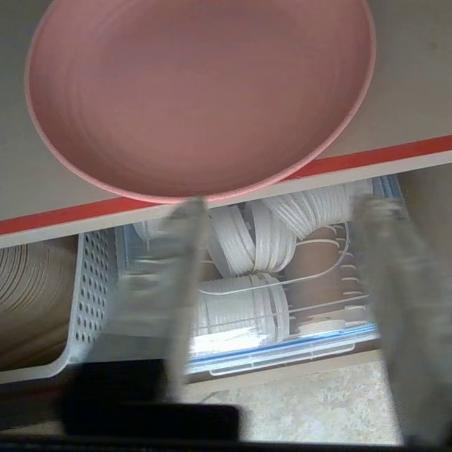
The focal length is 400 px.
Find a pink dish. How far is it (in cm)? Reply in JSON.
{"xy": [194, 95], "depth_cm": 25.5}
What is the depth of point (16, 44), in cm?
28.5
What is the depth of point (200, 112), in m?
0.249
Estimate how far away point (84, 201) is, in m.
0.234
